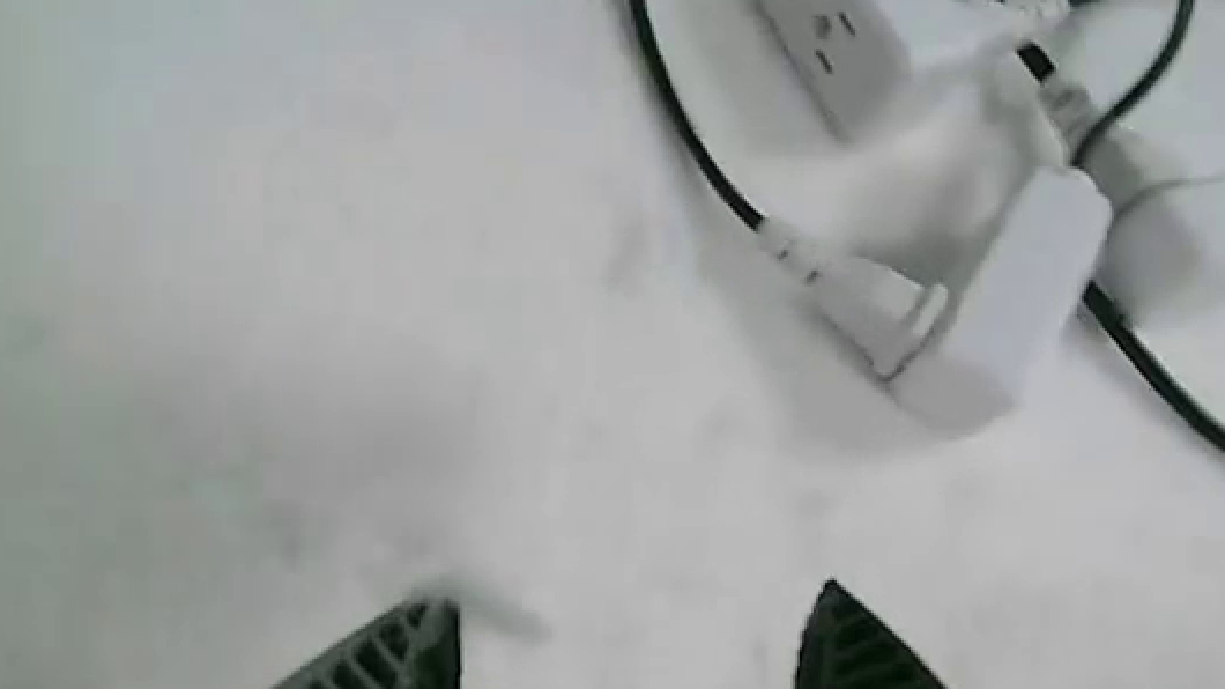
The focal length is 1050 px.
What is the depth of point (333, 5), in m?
0.20
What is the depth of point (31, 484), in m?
0.17
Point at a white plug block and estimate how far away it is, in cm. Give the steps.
Position in the image: (1018, 292)
Edge pixels: (934, 423), (1091, 183)
Apparent size = √((1091 − 934)² + (423 − 183)²) = 287 px
Actual size ≈ 4.8 cm
Depth = focal length × actual size / apparent size = 1050 × 4.8 / 287 = 17.6 cm
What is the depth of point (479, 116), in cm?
19.8
